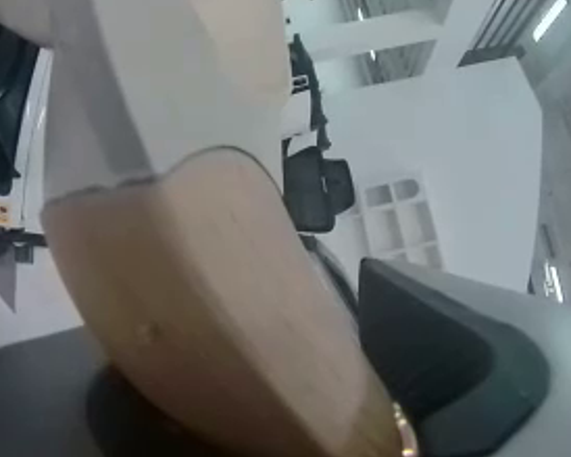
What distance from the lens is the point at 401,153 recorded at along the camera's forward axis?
10.152 feet

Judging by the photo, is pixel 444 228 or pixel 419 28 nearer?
pixel 419 28

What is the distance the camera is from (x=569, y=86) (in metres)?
3.44

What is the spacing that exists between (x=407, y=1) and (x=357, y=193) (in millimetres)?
2687

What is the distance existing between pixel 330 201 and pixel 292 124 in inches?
28.25

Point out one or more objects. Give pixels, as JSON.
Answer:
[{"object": "handle", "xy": [215, 326]}]

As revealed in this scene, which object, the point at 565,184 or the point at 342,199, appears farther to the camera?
the point at 565,184

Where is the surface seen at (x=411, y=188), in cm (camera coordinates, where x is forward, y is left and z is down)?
(295.6, -122.7, -33.6)

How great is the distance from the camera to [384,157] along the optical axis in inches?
122.61

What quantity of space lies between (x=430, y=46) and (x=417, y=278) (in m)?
3.46

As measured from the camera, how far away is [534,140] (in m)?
2.91

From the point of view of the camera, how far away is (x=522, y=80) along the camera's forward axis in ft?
9.57

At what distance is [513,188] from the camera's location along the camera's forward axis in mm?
2947

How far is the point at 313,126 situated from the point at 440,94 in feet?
6.29

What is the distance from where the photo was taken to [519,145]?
2932 mm

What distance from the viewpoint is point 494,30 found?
8.482 ft

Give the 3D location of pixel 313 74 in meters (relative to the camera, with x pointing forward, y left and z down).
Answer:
(1.967, -0.185, -1.043)

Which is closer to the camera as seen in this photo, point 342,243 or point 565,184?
point 342,243
